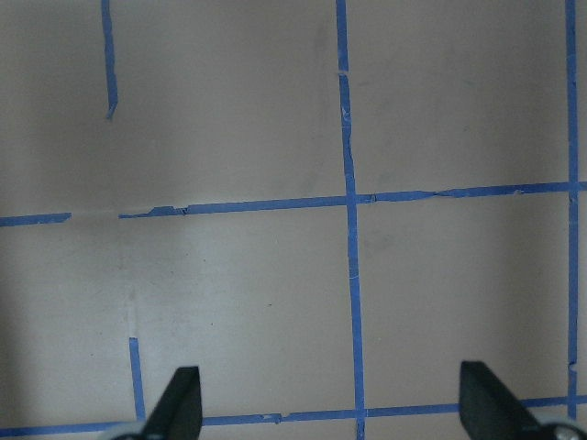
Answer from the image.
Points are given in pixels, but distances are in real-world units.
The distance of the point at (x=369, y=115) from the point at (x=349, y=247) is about 5.6 inches.
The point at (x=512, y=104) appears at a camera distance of 17.6 inches.
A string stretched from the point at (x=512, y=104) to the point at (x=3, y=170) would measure 21.5 inches.
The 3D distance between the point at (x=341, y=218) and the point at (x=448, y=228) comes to 4.5 inches.
